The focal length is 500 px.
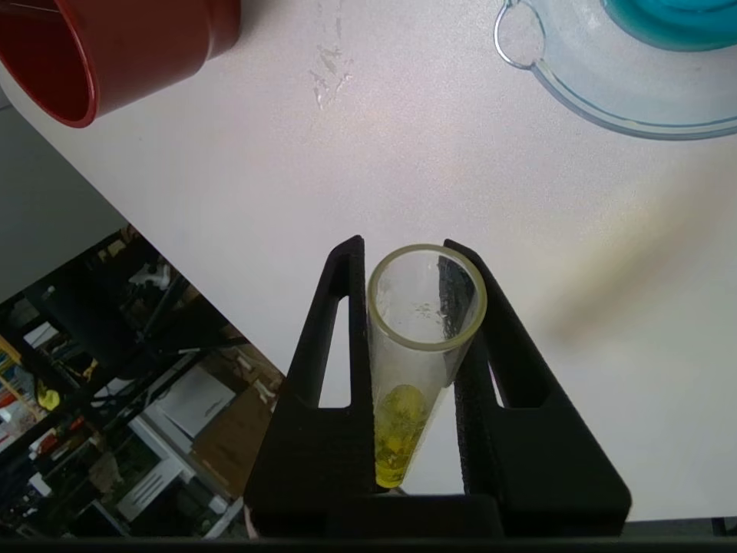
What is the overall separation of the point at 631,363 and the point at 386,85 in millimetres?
172

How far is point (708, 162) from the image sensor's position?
168 mm

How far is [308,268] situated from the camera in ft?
1.133

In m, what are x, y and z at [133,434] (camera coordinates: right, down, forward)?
(-1.330, 0.890, 2.767)

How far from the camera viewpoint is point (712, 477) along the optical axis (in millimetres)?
245

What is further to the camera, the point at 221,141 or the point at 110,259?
the point at 110,259

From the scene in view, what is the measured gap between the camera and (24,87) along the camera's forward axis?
22.7 cm

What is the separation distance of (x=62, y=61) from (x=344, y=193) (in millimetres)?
154

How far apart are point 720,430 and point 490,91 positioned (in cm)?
18.5

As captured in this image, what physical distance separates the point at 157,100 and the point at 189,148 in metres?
0.037

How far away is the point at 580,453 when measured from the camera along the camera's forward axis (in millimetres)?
73

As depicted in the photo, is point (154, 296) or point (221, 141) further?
point (154, 296)

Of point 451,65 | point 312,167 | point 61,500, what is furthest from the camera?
point 61,500

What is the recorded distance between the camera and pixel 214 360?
2857 mm

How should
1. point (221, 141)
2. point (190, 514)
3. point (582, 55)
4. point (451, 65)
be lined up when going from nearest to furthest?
point (582, 55), point (451, 65), point (221, 141), point (190, 514)

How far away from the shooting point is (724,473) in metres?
0.239

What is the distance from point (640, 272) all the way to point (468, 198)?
0.260 feet

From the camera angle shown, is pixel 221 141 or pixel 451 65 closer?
pixel 451 65

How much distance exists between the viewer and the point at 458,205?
24.0cm

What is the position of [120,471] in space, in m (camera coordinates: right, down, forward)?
(-1.363, 1.070, 2.693)

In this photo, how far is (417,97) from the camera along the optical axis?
218 mm

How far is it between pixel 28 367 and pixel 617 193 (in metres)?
2.131

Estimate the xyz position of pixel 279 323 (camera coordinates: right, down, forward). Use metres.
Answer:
(-0.076, 0.040, 0.420)
